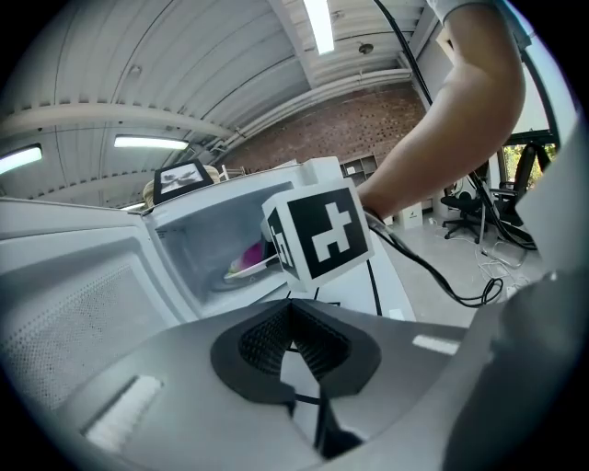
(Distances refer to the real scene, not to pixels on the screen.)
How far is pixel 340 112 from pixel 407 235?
2.366 m

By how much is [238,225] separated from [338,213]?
1.504ft

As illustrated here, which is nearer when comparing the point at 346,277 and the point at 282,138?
the point at 346,277

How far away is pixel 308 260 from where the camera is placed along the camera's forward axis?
0.282 feet

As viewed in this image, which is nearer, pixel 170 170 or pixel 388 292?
pixel 388 292

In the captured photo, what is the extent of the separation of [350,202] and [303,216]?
39mm

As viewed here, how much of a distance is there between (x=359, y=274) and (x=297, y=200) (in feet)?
0.847

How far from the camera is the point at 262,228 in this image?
22.7 centimetres

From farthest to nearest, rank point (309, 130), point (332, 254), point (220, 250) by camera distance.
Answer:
1. point (309, 130)
2. point (220, 250)
3. point (332, 254)

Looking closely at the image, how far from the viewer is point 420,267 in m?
1.109

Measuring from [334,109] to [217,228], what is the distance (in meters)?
2.879

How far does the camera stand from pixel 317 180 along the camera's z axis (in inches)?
11.69

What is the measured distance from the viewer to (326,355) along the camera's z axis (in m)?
0.061

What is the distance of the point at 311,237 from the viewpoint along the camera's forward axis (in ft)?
0.288

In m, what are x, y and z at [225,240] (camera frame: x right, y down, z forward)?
(-0.237, 0.030, 0.469)

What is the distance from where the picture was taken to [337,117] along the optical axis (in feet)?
6.619

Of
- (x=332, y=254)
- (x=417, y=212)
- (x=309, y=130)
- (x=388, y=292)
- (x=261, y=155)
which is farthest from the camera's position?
(x=261, y=155)

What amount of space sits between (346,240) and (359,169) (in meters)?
2.562

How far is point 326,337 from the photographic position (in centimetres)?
6.1

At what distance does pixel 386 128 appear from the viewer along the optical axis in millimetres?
1785

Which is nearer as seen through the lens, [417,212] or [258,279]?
[258,279]

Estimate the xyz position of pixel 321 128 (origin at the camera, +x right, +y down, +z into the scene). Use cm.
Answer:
(53.0, -189.4, 216.5)

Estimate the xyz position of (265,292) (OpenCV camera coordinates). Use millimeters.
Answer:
(-58, 128, 281)
